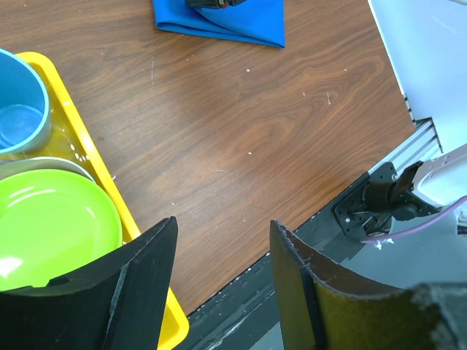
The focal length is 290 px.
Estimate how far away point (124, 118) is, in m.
0.390
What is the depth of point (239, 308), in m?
0.454
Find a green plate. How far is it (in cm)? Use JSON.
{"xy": [60, 222], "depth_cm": 30.0}
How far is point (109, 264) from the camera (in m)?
0.086
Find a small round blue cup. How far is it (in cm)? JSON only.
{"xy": [25, 113], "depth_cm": 33.6}
